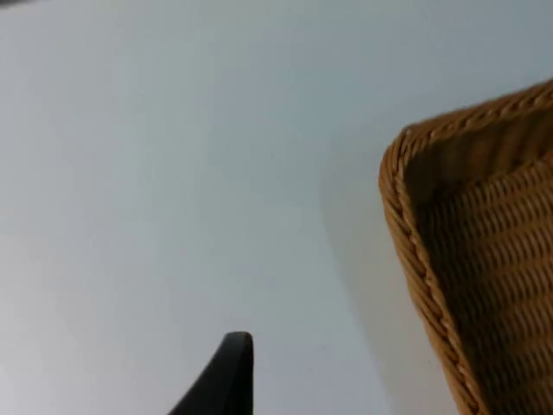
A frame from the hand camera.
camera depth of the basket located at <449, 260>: 35.7 cm
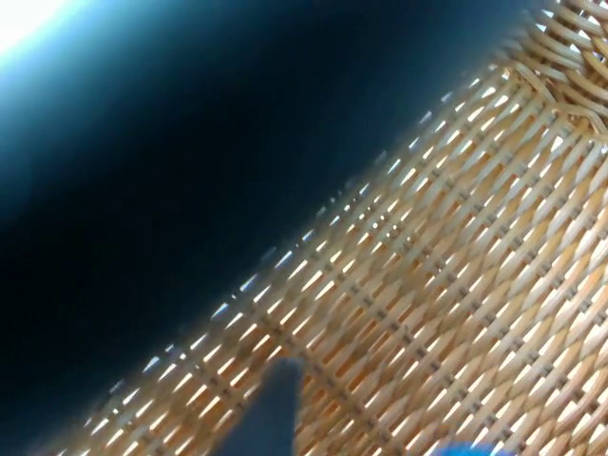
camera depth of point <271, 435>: 8.5 cm
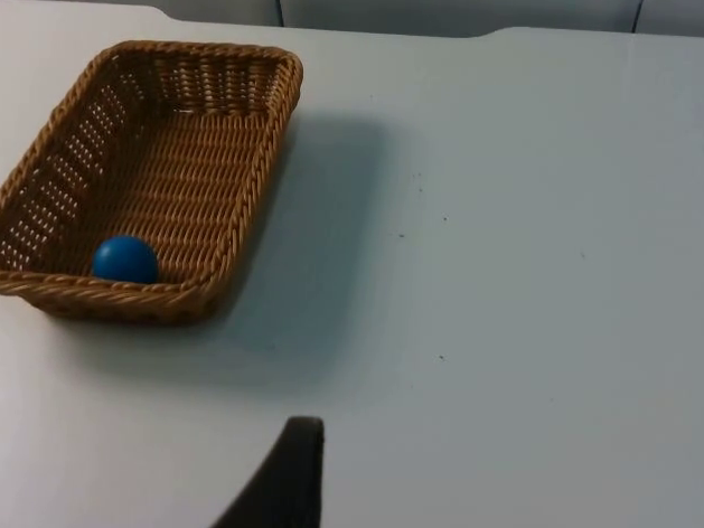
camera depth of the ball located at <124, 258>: 47.8 cm
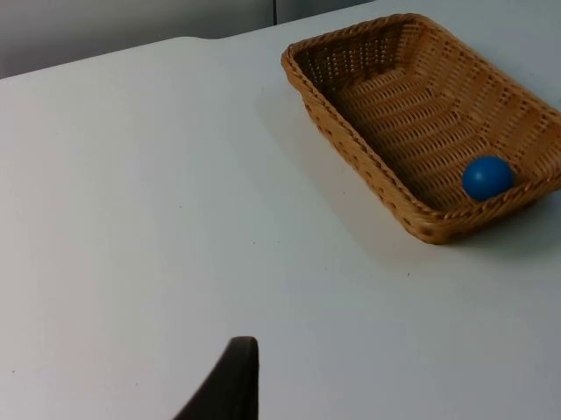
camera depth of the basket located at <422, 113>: 59.0 cm
